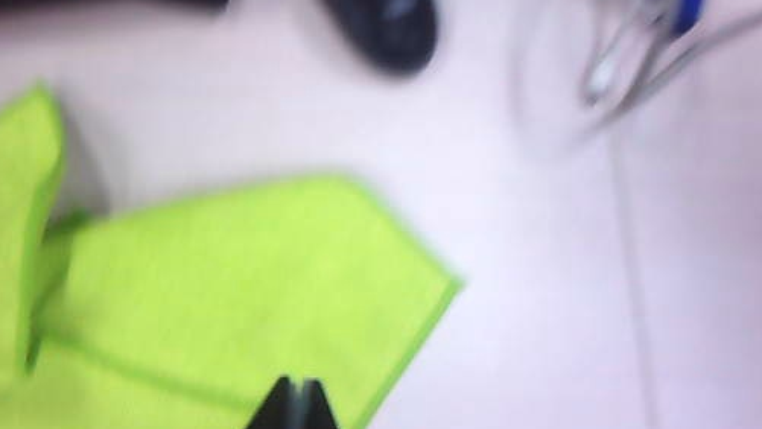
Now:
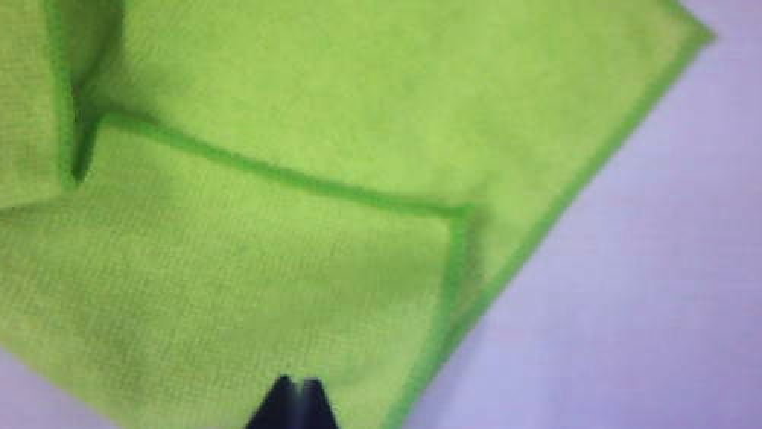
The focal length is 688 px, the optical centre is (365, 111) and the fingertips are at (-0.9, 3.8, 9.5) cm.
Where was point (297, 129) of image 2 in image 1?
[183, 348]
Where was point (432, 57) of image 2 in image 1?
[280, 297]
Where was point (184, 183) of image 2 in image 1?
[96, 387]
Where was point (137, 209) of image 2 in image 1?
[59, 405]
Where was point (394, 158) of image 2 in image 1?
[253, 370]
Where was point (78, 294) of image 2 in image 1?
out of view
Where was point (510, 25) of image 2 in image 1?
[332, 276]
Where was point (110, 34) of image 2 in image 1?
[56, 281]
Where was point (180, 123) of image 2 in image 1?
[98, 343]
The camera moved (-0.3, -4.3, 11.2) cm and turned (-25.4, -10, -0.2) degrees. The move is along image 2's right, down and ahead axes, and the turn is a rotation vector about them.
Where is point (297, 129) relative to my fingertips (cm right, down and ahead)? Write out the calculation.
Same point in image 1: (183, 348)
Lens distortion: small
Corrected for the turn = (183, 348) rotated by (25.4, 10, 0.2) degrees = (314, 31)
Disparity in y = 31 − 129 = -98 px
Pixels from centre = 31 − 111 = -80 px
Depth = (focal length × move down − pixels from centre × move ahead) ÷ disparity = (688 × (-4.3) − (-80) × 11.2) ÷ (-98) = (-2958.4 − (-896)) ÷ (-98) = -2062.4 ÷ (-98) = 21.0 cm
Right of the camera = (x − centre x) × depth ÷ focal length = (297 − 365) × 21.0 ÷ 688 = -2.1 cm
Down from the camera = (y − centre y) × depth ÷ focal length = (129 − 111) × 21.0 ÷ 688 = 0.5 cm
From the fingertips = (right, down, depth) − fingertips = (-2.1, 0.5, 21.0) − (-0.9, 3.8, 9.5) = (-1.2, -3.3, 11.5) cm
Between the fingers? no
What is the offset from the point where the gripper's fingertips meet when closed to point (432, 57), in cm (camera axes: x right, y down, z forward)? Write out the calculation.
Same point in image 1: (280, 297)
Lens distortion: small
Corrected for the turn = (280, 297) rotated by (25.4, 10, 0.2) degrees = (403, -15)
Disparity in y = -15 − 57 = -72 px
Pixels from centre = -15 − 111 = -126 px
Depth = (focal length × move down − pixels from centre × move ahead) ÷ disparity = (688 × (-4.3) − (-126) × 11.2) ÷ (-72) = (-2958.4 − (-1411.2)) ÷ (-72) = -1547.2 ÷ (-72) = 21.5 cm
Right of the camera = (x − centre x) × depth ÷ focal length = (432 − 365) × 21.5 ÷ 688 = 2.1 cm
Down from the camera = (y − centre y) × depth ÷ focal length = (57 − 111) × 21.5 ÷ 688 = -1.7 cm
From the fingertips = (right, down, depth) − fingertips = (2.1, -1.7, 21.5) − (-0.9, 3.8, 9.5) = (3.0, -5.5, 12.0) cm
Between the fingers? no
